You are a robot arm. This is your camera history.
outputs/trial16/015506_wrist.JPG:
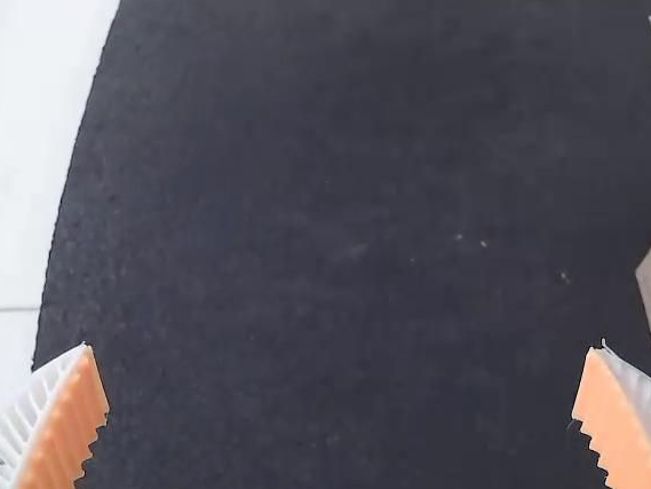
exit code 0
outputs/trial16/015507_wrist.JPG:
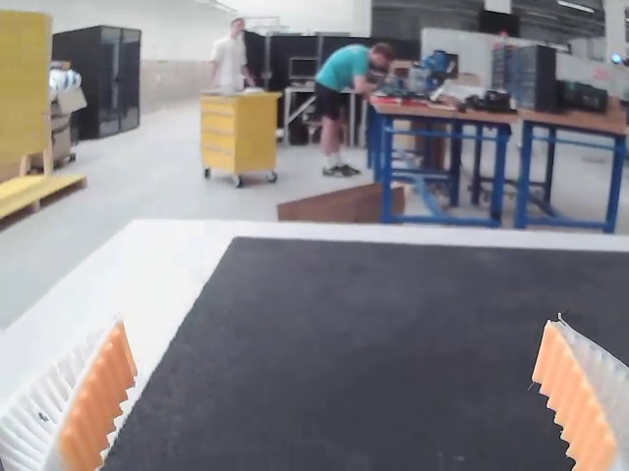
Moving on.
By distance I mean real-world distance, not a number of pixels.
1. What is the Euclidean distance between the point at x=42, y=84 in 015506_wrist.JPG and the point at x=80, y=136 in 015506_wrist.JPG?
approximately 10.8 centimetres
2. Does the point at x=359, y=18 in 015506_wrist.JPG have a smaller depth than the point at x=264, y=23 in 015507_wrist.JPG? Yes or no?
yes
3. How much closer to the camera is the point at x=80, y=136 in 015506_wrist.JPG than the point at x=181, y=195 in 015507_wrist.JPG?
389.5 centimetres
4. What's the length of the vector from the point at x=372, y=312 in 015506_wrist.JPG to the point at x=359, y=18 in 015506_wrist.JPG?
approximately 28.2 centimetres
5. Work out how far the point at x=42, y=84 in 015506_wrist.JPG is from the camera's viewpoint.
approximately 52.3 centimetres
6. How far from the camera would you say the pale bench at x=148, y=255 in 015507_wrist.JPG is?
approximately 89.9 centimetres
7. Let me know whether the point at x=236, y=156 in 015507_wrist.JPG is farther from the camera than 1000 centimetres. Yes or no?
no
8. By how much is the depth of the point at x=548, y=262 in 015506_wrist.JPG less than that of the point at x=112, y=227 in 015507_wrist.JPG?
313.5 centimetres
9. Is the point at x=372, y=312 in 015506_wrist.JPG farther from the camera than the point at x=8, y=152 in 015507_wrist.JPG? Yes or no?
no
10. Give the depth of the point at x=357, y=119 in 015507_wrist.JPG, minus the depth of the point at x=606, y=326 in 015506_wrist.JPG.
642.3 centimetres
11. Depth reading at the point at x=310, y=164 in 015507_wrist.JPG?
approximately 575.6 centimetres
